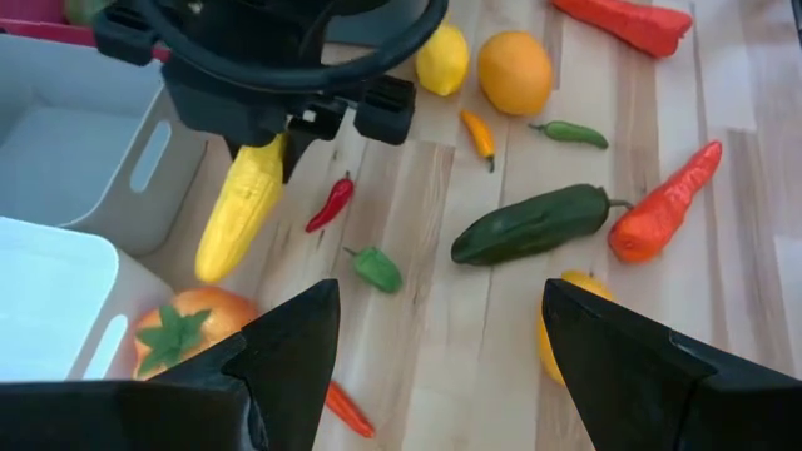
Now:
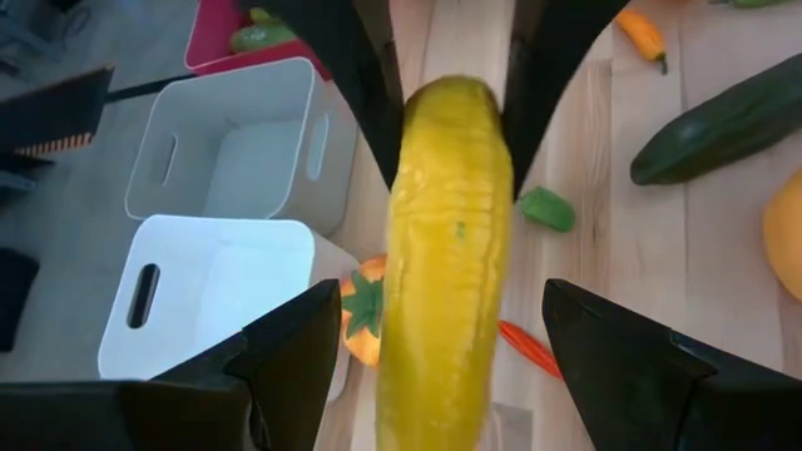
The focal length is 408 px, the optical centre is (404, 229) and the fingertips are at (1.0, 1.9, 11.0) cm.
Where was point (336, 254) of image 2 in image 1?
[145, 279]
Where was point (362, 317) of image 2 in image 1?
[163, 354]
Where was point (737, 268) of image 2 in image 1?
[516, 346]
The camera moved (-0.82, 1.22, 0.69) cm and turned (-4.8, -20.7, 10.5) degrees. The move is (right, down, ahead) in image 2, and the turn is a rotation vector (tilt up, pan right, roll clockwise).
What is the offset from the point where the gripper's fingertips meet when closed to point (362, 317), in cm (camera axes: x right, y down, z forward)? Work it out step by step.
In image 1: (163, 354)
Lens distortion: small, but there's too little parallax to triangulate reliably
Depth: about 26.5 cm
Right of the camera = (x - centre x) * depth / focal length = (362 - 404) * 26.5 / 408 = -2.7 cm
Down from the camera = (y - centre y) * depth / focal length = (317 - 229) * 26.5 / 408 = 5.7 cm
From the fingertips = (right, down, depth) - fingertips = (-2.7, 5.7, 26.5) - (1.0, 1.9, 11.0) = (-3.7, 3.8, 15.5) cm
Between the fingers? no
